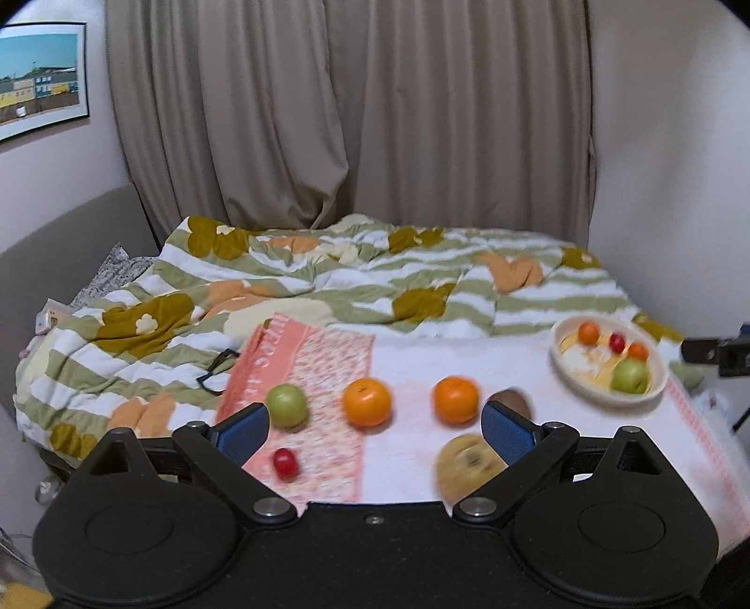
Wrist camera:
Before I do anything, I need to know how wide the large orange at (x=365, y=398) is. Answer in cm.
Something like 5 centimetres.
Using depth, how far is the striped quilt at (x=126, y=362) from the round green apple at (x=285, y=400), in cm?
Looks like 68 centimetres.
